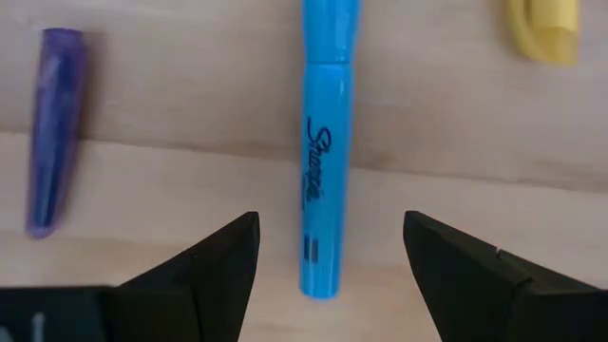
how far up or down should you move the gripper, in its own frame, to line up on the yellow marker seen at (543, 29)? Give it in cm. up 6.5 cm
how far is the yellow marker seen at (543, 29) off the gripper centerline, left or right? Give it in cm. right 6.4 cm
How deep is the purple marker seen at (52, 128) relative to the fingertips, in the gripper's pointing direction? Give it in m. 0.010 m
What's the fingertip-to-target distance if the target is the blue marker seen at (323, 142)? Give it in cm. 3.1 cm
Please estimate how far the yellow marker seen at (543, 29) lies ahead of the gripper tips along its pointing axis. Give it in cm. 0.8 cm
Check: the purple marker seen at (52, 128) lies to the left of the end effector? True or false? true
